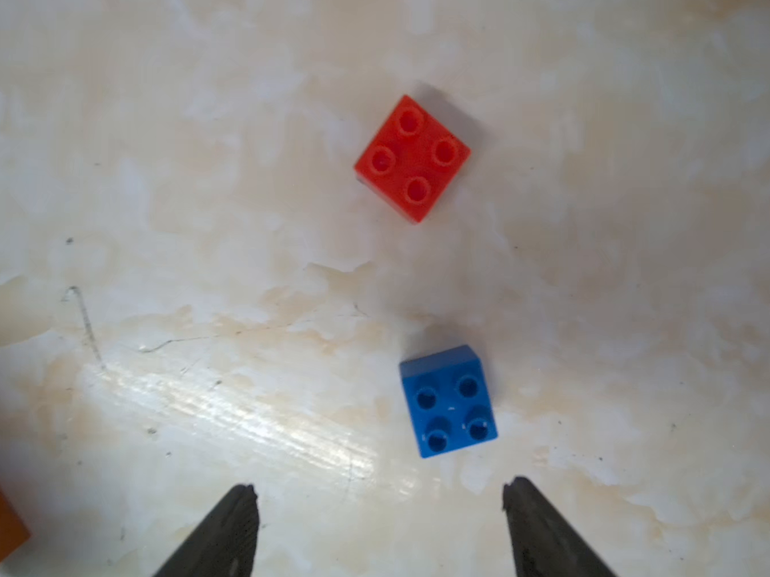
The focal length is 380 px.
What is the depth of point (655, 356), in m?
0.17
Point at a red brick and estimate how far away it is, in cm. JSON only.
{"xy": [413, 157], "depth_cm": 14.4}
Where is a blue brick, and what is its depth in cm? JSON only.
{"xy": [448, 401], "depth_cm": 15.1}
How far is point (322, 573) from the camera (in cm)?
17.7
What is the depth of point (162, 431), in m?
0.17
